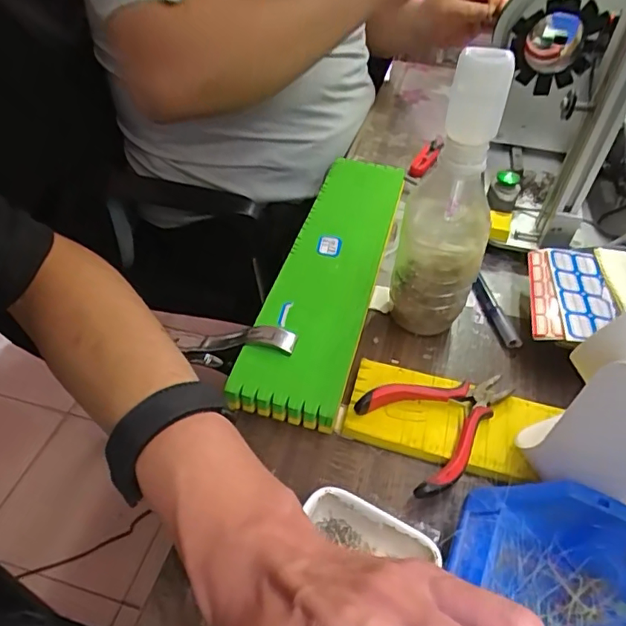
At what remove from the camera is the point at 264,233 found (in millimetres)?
643

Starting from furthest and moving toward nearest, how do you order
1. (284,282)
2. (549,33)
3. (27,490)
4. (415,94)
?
(27,490)
(415,94)
(549,33)
(284,282)

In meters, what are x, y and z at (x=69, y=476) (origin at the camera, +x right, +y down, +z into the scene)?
(-0.531, 0.357, 1.143)

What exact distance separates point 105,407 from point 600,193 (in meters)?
0.611

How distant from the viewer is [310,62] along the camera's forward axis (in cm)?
71.0

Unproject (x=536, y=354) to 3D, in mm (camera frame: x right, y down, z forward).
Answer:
(185, 34, 436)

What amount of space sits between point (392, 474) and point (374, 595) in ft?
0.679

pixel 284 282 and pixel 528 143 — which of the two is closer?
pixel 284 282

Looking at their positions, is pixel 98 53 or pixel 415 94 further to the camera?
pixel 415 94

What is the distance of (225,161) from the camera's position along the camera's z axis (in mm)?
678

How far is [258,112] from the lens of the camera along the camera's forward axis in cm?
65.6

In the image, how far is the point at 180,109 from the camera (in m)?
0.531

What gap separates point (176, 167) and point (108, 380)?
0.492 metres

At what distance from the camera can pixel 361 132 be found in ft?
2.345

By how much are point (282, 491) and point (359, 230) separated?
0.297 meters

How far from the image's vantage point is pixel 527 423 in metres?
0.374

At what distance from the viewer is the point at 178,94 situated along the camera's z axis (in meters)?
0.514

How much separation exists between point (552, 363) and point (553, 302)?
0.050m

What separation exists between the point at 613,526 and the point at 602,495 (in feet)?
0.052

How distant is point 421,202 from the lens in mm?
420

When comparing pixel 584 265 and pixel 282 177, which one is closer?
pixel 584 265

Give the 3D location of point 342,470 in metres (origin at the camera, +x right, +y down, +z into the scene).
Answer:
(0.020, 0.105, 0.351)

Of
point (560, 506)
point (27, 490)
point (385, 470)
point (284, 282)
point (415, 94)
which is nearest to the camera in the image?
point (560, 506)
